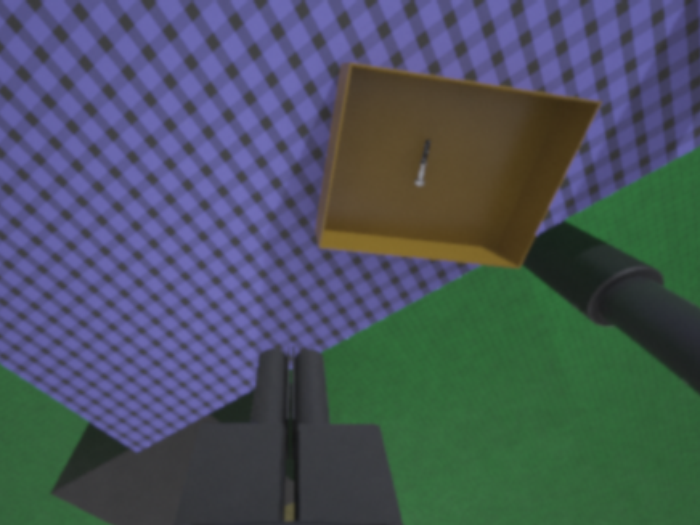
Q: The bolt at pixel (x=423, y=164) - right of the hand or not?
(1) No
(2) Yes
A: (2)
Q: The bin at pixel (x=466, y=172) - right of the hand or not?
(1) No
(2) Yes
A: (2)
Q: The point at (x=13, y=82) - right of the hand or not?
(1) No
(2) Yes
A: (1)
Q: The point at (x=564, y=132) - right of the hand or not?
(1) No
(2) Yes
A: (2)
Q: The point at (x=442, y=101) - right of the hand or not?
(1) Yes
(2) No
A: (1)
